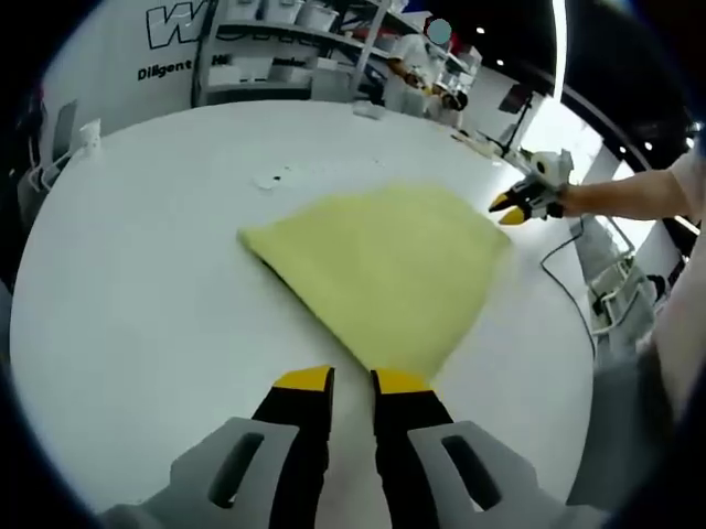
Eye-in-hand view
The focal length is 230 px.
Is the spot at pixel (205, 411) more than 200 mm from where the picture was taken? (Y/N)
N
Is the pale yellow garment at (386, 270) more than 400 mm from where the picture was taken? (Y/N)
N
Is the spot at pixel (335, 165) more than 200 mm from where the picture was taken? (Y/N)
Y
Is the spot at pixel (243, 169) more than 120 mm from where the picture was taken? (Y/N)
Y
Is the spot at pixel (340, 87) more than 1000 mm from where the picture was taken? (Y/N)
Y
Is the spot at pixel (241, 212) more than 400 mm from where the picture was taken? (Y/N)
N
Is the spot at pixel (164, 236) out past 400 mm from the camera? (Y/N)
N
